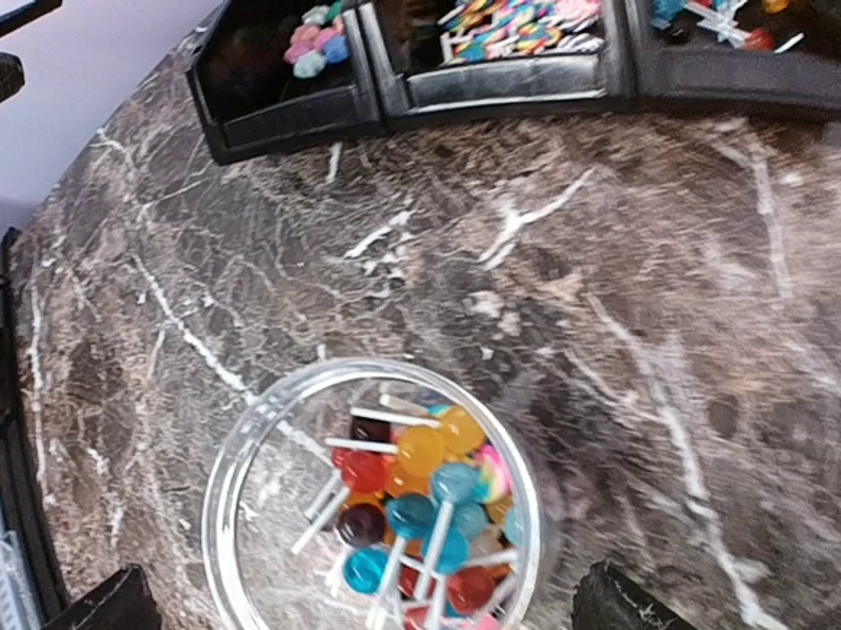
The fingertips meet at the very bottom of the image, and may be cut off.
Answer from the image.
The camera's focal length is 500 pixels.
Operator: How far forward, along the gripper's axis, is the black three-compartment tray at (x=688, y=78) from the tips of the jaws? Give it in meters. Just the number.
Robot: 0.129
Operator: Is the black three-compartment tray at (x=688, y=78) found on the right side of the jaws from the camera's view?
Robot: yes
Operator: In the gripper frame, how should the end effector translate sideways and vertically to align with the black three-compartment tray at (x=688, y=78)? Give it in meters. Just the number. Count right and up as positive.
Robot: [0.136, 0.122]
